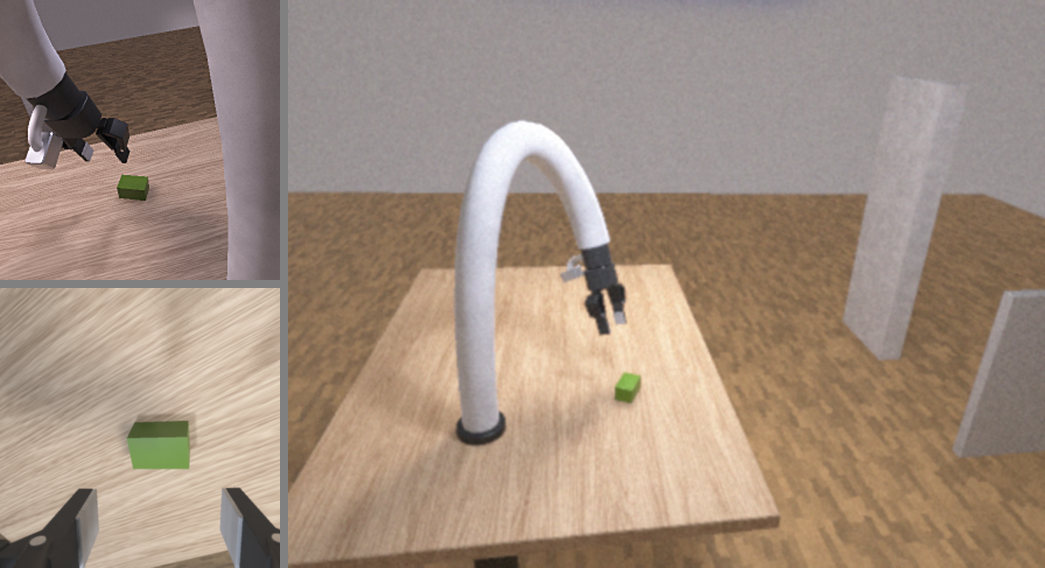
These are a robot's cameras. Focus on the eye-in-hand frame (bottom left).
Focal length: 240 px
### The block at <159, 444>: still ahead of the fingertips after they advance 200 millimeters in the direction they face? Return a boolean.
false

